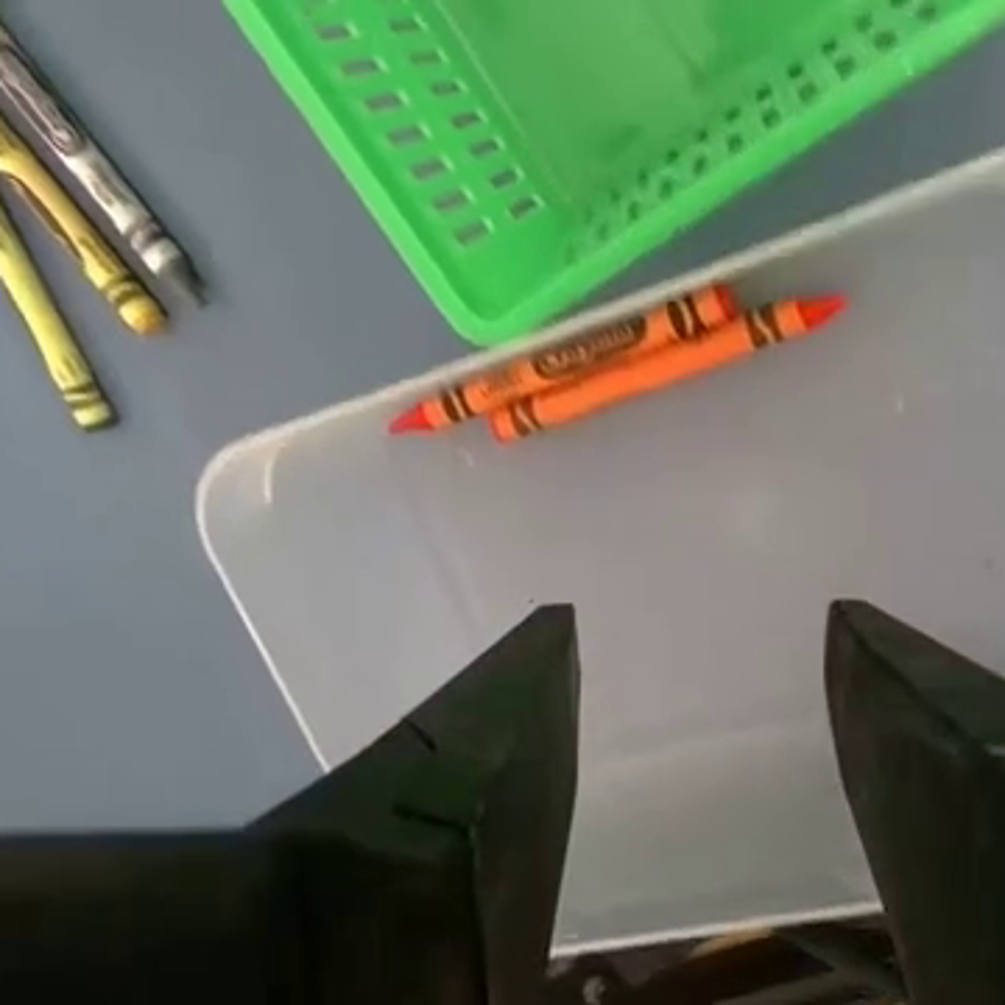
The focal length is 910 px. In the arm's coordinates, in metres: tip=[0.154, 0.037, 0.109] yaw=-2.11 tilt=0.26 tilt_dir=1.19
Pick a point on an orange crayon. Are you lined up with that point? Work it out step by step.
Orange crayon: pixel (780, 322)
Spot straight below the gripper: (788, 398)
Offset right in the picture ≈ -0.002 m
Offset up in the picture ≈ 0.019 m
Picture right, in the arm's axes = (cos(yaw), sin(yaw)) = (cos(-2.11), sin(-2.11)) = (-0.513, -0.858)
Picture up, in the arm's axes = (-sin(yaw), cos(yaw)) = (0.858, -0.513)
Move = offset right × picture right + offset up × picture up = -0.002 × (-0.513, -0.858) + 0.019 × (0.858, -0.513) = (0.017, -0.008) m
New position = tip + move = (0.154, 0.037) + (0.017, -0.008) = (0.171, 0.029) m
Length of the move = √(0.017² + (-0.008)²) = 0.019 m
Lined up (within 0.02 m)? 0.019 < 0.02, so yes
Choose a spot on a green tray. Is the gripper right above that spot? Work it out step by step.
Green tray: pixel (545, 127)
Spot straight below the gripper: (788, 398)
Offset right in the picture ≈ -0.055 m
Offset up in the picture ≈ 0.058 m
Picture right, in the arm's axes = (cos(yaw), sin(yaw)) = (cos(-2.11), sin(-2.11)) = (-0.513, -0.858)
Picture up, in the arm's axes = (-sin(yaw), cos(yaw)) = (0.858, -0.513)
Move = offset right × picture right + offset up × picture up = -0.055 × (-0.513, -0.858) + 0.058 × (0.858, -0.513) = (0.078, 0.017) m
New position = tip + move = (0.154, 0.037) + (0.078, 0.017) = (0.232, 0.054) m
Length of the move = √(0.078² + 0.017²) = 0.080 m
Lined up (within 0.02 m)? 0.080 ≥ 0.02, so no
